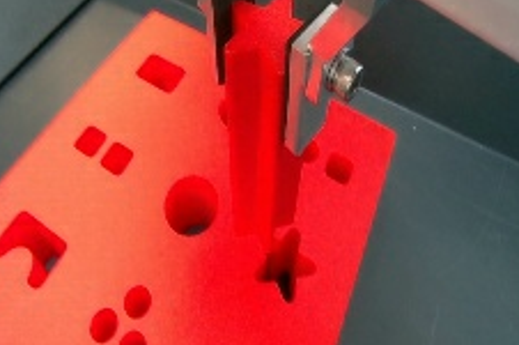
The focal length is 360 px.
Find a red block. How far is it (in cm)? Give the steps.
Location: (109, 272)
Endpoints: (7, 173), (336, 340)
Size in the image = √((336 - 7)² + (340 - 173)²) = 369 px
True size ≈ 22.9 cm
Distance = focal length · true size / size in the image = 360 · 22.9 / 369 = 22.3 cm
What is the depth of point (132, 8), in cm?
40.7
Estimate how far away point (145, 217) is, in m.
0.231
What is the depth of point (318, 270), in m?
0.218
